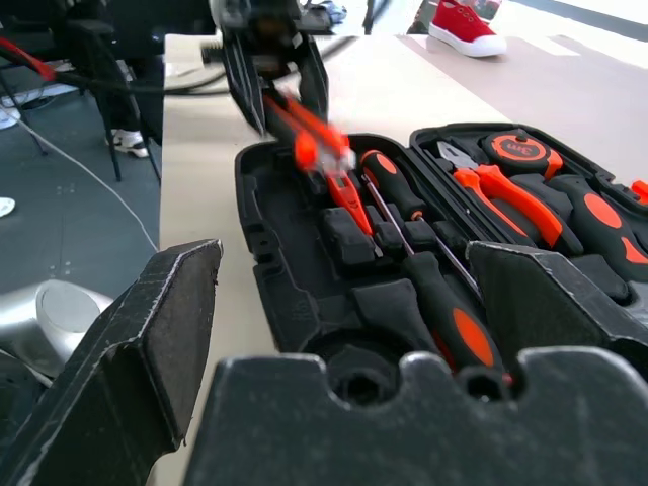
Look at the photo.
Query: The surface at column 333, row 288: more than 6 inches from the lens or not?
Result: yes
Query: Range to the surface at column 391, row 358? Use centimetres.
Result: 19.2 centimetres or so.
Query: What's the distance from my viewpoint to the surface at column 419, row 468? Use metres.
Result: Its depth is about 0.039 metres.
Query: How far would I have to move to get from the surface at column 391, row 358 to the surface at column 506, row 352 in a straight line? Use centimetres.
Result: Close to 11.1 centimetres.
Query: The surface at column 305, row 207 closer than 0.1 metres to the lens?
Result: no
